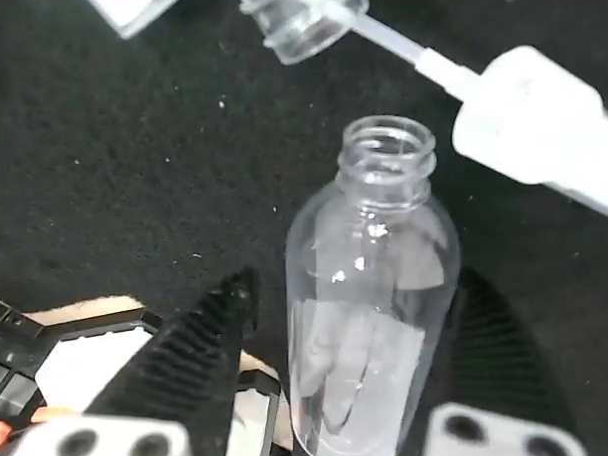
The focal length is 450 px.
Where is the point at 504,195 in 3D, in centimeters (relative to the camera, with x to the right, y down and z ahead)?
(5.2, -0.9, 11.9)

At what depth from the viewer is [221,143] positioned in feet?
0.399

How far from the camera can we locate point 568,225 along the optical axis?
0.121 meters

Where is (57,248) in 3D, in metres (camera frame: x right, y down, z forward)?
(-0.086, 0.007, 0.157)

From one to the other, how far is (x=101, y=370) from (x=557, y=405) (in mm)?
167

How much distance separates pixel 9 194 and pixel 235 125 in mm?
84

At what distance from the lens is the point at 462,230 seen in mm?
128

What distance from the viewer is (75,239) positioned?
153 millimetres

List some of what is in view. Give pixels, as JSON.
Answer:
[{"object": "uncapped bottle", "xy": [370, 318]}]

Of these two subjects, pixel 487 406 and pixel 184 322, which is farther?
pixel 184 322

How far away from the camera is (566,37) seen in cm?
9.5

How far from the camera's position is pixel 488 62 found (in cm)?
10.0

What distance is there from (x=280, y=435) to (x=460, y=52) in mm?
184

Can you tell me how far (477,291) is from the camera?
109mm

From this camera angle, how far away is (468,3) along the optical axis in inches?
3.69

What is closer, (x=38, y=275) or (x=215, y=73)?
(x=215, y=73)

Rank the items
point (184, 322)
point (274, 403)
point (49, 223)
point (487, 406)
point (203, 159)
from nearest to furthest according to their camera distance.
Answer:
point (487, 406) → point (184, 322) → point (203, 159) → point (49, 223) → point (274, 403)

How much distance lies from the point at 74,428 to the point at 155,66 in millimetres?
82
